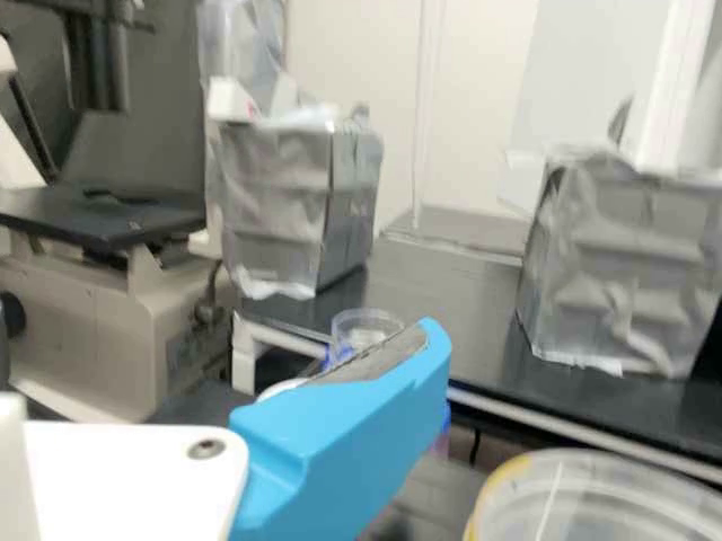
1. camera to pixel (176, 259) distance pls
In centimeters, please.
47.5 cm
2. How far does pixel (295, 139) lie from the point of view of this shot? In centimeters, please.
32.9 cm
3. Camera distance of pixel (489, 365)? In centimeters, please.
27.6 cm
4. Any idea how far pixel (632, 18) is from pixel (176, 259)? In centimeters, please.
41.4 cm
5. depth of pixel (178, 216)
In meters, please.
0.429 m
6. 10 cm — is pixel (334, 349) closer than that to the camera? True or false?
False
